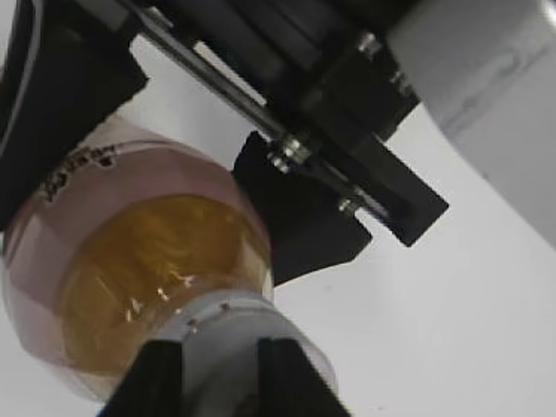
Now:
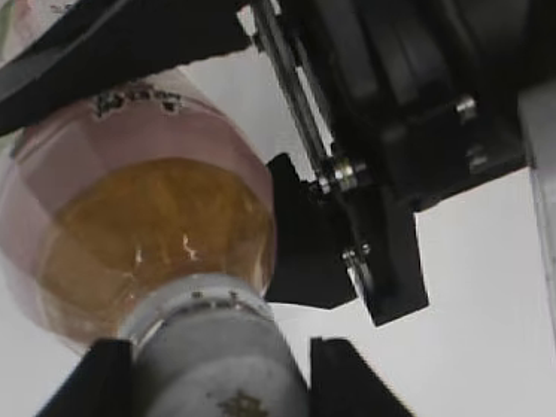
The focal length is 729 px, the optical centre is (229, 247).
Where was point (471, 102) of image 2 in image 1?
[371, 36]
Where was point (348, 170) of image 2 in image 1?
[295, 144]
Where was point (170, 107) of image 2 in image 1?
[107, 162]
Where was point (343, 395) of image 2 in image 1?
on the gripper
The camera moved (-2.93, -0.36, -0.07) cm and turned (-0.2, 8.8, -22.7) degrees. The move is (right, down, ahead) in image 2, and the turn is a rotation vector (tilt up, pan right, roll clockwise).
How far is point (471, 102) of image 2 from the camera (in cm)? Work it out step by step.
Same point in image 1: (371, 36)
Lens distortion: small
Corrected for the turn = (371, 36) rotated by (0.2, -8.8, 22.7) degrees = (329, 87)
Disparity in x = 329 - 471 = -142 px
Pixels from centre = 329 - 229 = 100 px
Depth = (focal length * move right - pixels from centre * move ahead) / disparity = (729 * (-2.93) - 100 * (-0.07)) / (-142) = (-2135.97 - (-7)) / (-142) = -2128.97 / (-142) = 15.0 cm
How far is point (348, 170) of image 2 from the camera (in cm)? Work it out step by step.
Same point in image 1: (295, 144)
Lens distortion: small
Corrected for the turn = (295, 144) rotated by (0.2, -8.8, 22.7) degrees = (221, 154)
Disparity in x = 221 - 348 = -127 px
Pixels from centre = 221 - 229 = -8 px
Depth = (focal length * move right - pixels from centre * move ahead) / disparity = (729 * (-2.93) - (-8) * (-0.07)) / (-127) = (-2135.97 - 0.56) / (-127) = -2136.53 / (-127) = 16.8 cm
